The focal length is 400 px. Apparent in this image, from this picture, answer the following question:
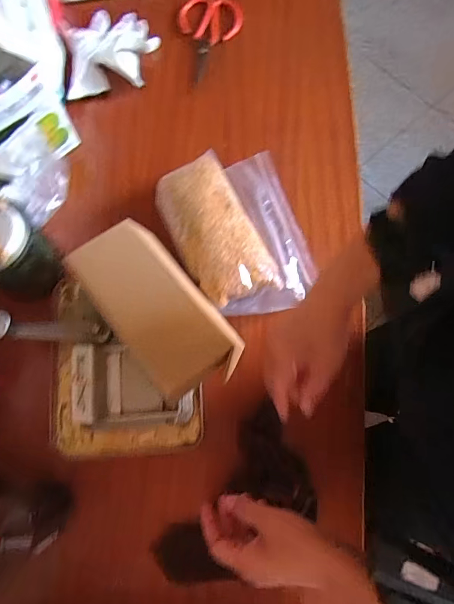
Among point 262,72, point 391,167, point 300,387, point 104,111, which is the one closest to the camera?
point 300,387

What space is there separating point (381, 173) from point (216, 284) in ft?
4.103

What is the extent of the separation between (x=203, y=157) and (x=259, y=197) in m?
0.102

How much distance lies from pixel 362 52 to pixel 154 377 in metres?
1.690

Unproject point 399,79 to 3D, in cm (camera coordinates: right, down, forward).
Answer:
(70.6, -91.1, 165.5)

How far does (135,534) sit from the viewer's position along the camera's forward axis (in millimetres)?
529

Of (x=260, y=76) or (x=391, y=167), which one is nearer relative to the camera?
(x=260, y=76)

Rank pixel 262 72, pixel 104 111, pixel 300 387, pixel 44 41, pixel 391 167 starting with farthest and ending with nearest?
pixel 391 167 > pixel 262 72 > pixel 104 111 > pixel 44 41 > pixel 300 387

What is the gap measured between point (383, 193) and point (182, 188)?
1137 millimetres

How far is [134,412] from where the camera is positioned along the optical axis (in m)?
0.477

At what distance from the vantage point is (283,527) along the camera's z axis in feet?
1.125

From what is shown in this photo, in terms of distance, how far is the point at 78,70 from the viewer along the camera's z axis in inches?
24.98

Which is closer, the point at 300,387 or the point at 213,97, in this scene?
the point at 300,387

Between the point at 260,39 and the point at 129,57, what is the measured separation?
0.789 feet

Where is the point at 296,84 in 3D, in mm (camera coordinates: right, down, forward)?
(133, -417, 774)

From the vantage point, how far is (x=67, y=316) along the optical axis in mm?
529

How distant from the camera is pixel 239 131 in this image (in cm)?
77.6

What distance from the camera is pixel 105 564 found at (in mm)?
495

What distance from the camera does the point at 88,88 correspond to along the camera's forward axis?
2.126 ft

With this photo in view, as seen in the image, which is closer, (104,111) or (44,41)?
(44,41)

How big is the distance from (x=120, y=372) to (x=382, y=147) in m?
1.450

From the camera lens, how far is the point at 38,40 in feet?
1.802

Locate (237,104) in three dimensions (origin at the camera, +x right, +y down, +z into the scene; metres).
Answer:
(0.020, -0.371, 0.755)
